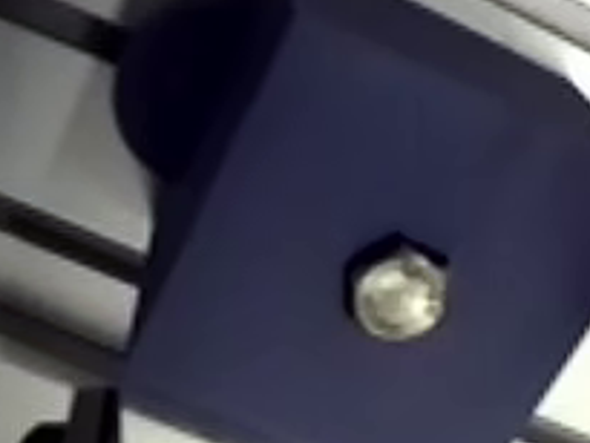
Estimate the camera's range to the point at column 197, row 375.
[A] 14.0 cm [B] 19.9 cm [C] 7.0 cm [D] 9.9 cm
B
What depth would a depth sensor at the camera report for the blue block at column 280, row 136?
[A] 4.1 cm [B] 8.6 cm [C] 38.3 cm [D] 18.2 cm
D
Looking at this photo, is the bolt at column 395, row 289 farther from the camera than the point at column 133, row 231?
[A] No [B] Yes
A
